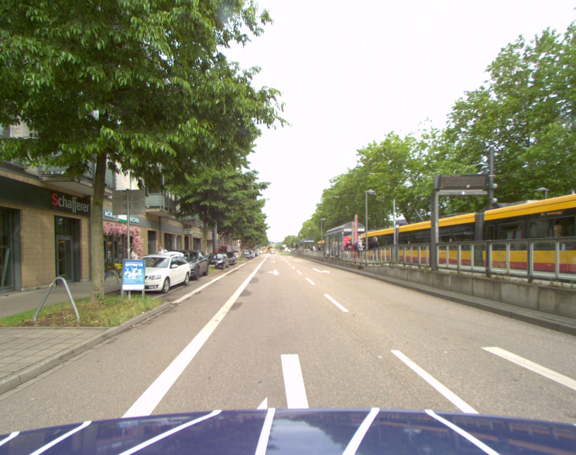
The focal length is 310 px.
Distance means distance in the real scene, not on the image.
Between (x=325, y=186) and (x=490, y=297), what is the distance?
5591 cm

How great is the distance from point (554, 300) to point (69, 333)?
9.39 metres

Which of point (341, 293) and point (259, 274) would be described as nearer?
point (341, 293)

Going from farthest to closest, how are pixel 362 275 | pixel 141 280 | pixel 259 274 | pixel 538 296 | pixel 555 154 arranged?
pixel 555 154, pixel 259 274, pixel 362 275, pixel 141 280, pixel 538 296

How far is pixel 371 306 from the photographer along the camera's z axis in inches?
340

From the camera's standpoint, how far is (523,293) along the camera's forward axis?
21.7 feet

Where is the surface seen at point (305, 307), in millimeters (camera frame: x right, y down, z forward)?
(476, 2332, 8748)

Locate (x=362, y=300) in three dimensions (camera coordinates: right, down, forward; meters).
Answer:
(2.32, 2.32, 9.66)

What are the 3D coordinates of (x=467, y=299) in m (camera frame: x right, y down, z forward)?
(4.83, 1.98, 8.44)

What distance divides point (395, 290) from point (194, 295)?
303 inches

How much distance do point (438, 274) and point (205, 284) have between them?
10.8 meters

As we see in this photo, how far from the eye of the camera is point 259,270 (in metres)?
25.1

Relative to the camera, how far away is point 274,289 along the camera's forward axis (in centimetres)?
1288

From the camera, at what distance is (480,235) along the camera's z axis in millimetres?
17189

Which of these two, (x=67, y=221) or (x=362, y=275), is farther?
(x=362, y=275)

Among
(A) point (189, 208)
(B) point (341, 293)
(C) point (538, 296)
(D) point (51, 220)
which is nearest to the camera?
(C) point (538, 296)

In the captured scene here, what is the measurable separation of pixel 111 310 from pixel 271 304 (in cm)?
442

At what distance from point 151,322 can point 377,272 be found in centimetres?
1156

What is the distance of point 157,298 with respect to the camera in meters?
10.9

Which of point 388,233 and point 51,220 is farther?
point 388,233

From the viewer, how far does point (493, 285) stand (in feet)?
25.0

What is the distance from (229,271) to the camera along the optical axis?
960 inches

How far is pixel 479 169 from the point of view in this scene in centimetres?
3446
